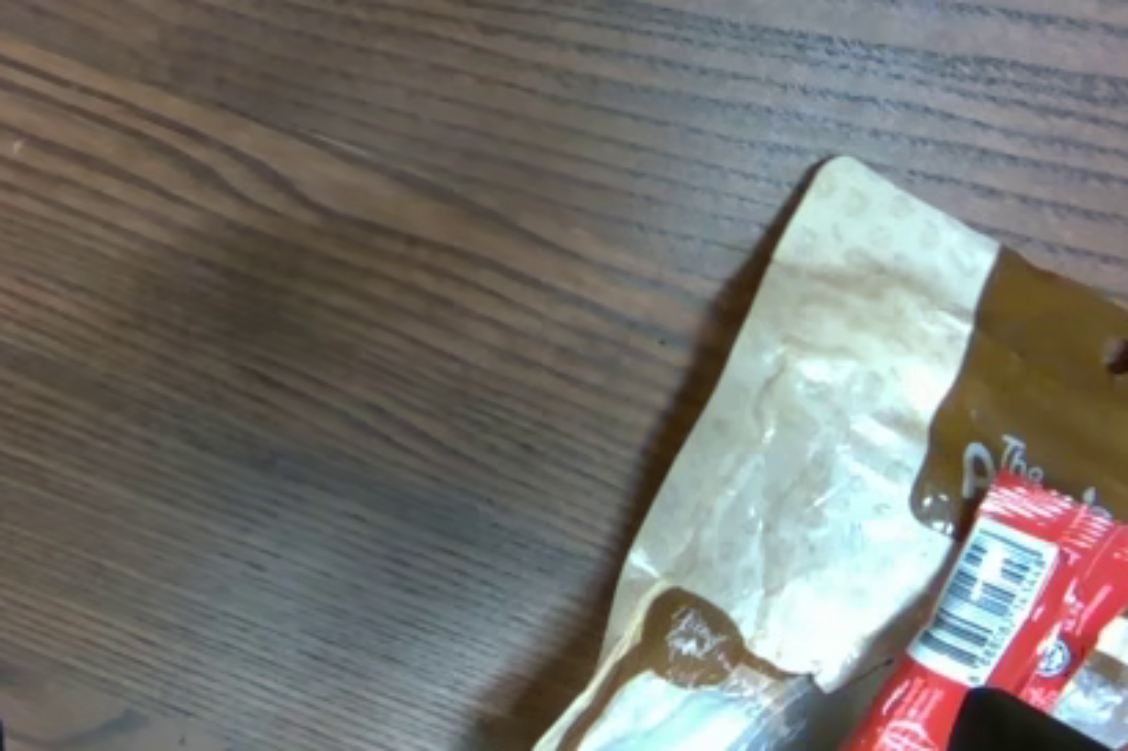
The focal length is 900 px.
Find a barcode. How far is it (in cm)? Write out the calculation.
Pixel: (1000, 570)
Edges: (945, 676), (1021, 533)
Size in pixels = √((1021 − 945)² + (676 − 533)²) = 162 px
True size ≈ 3.2 cm
Depth = focal length × true size / size in pixels = 900 × 3.2 / 162 = 17.8 cm
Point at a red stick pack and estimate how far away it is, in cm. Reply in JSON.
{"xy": [1055, 568], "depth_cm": 17.2}
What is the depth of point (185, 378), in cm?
21.9
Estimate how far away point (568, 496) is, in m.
0.218
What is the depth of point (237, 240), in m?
0.209
